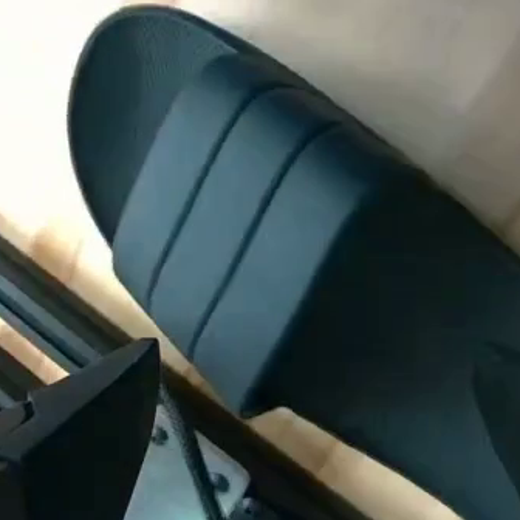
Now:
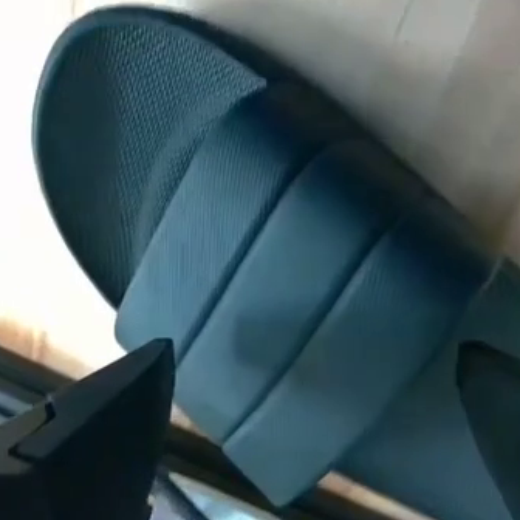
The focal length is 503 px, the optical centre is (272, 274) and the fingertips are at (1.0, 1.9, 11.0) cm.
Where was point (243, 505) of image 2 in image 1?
[214, 447]
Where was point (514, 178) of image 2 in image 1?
out of view
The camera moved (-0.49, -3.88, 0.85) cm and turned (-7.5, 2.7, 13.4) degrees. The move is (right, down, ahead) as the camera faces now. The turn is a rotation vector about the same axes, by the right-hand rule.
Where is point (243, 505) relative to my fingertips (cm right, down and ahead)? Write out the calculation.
In image 1: (214, 447)
Lens distortion: small
Without the rotation = (214, 447) rotated by (7.5, -2.7, -13.4) degrees = (226, 388)
Parallax in y = 388 − 505 = -117 px
Pixels from centre = 388 − 274 = 114 px
Depth = (focal length × move down − pixels from centre × move ahead) / parallax = (503 × (-3.88) − 114 × 0.85) / (-117) = (-1951.64 − 96.9) / (-117) = -2048.54 / (-117) = 17.5 cm
Right of the camera = (x − centre x) × depth / focal length = (243 − 272) × 17.5 / 503 = -1.0 cm
Down from the camera = (y − centre y) × depth / focal length = (505 − 274) × 17.5 / 503 = 8.0 cm
Offset = (right, down, depth) − fingertips = (-1.0, 8.0, 17.5) − (1.0, 1.9, 11.0) = (-2.0, 6.1, 6.5) cm
If I closed now, would that point be between the fingertips? no
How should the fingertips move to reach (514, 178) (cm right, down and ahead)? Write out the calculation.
In image 1: out of view, so can't triangulate
Depth by eye ≈ 12.5 cm
Right of the camera = (x − centre x) × depth / focal length = (514 − 272) × 12.5 / 503 = 6.0 cm
Down from the camera = (y − centre y) × depth / focal length = (178 − 274) × 12.5 / 503 = -2.4 cm
Offset = (right, down, depth) − fingertips = (6.0, -2.4, 12.5) − (1.0, 1.9, 11.0) = (5.0, -4.3, 1.5) cm
If I closed now, would that point be between the fingertips? no
